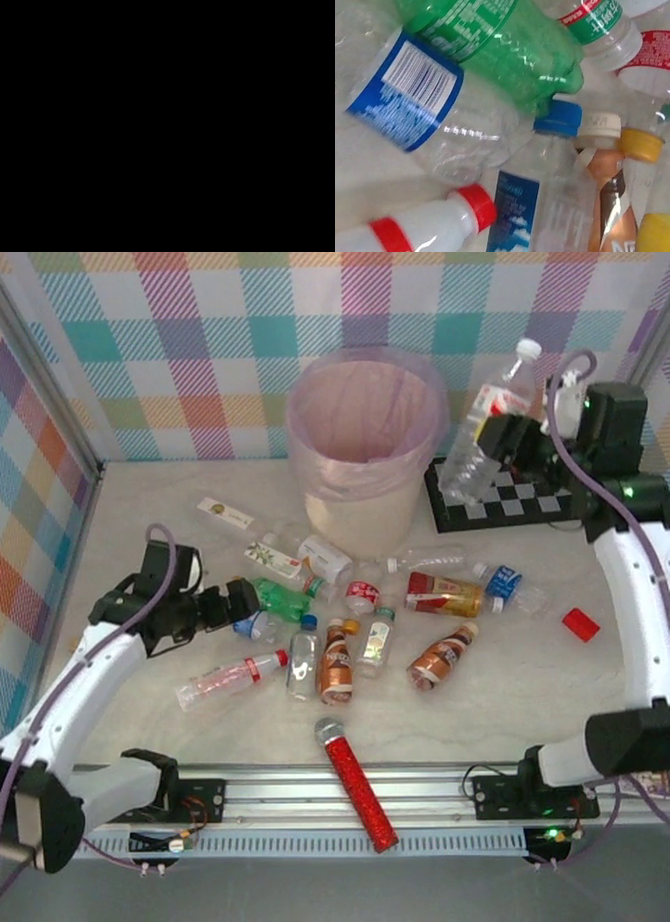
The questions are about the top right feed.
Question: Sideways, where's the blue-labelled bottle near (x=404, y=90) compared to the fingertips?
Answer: 0.022 m to the left

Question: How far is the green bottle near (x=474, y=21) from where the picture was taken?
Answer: about 0.189 m

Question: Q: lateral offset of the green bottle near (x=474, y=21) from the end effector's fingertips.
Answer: 0.012 m to the right

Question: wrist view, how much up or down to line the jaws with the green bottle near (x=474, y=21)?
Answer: 0.024 m up

